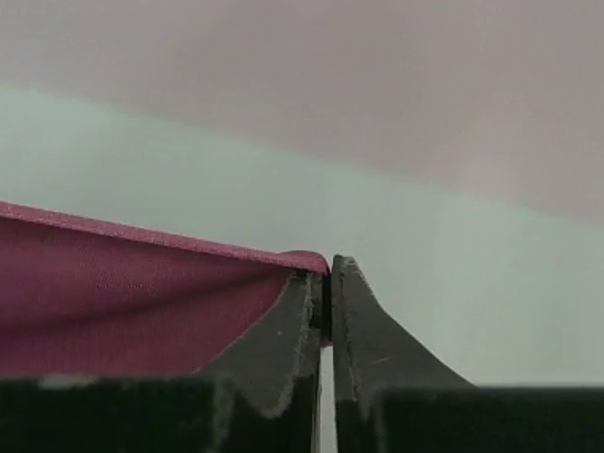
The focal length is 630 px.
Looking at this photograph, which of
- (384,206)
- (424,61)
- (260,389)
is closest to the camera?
(260,389)

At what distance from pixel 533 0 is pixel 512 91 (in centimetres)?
9.6

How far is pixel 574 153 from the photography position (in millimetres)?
602

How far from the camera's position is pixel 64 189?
746 mm

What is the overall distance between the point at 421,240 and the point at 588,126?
217 mm

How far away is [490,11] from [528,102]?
0.340 feet

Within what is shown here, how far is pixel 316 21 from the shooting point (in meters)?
0.57

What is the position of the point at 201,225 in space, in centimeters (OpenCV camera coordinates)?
(-11.4, -0.4, 71.4)

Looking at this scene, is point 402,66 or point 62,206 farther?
point 62,206

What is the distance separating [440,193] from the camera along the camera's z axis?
734 mm

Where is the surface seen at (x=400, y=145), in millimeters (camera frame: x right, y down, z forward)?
(104, -89, 665)

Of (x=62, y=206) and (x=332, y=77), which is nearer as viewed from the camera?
(x=332, y=77)

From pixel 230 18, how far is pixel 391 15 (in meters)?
0.16

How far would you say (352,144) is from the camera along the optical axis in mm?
685

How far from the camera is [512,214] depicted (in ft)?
2.36

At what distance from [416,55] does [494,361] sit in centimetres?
30.6

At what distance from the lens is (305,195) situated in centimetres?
74.0

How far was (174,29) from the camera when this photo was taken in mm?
632

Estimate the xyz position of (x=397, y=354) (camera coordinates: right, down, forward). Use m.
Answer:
(0.013, 0.018, 0.089)

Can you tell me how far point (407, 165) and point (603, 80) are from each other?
0.22 metres

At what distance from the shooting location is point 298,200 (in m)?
0.74

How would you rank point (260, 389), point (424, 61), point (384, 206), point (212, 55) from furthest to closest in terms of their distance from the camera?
point (384, 206), point (212, 55), point (424, 61), point (260, 389)

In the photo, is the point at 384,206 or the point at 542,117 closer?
the point at 542,117
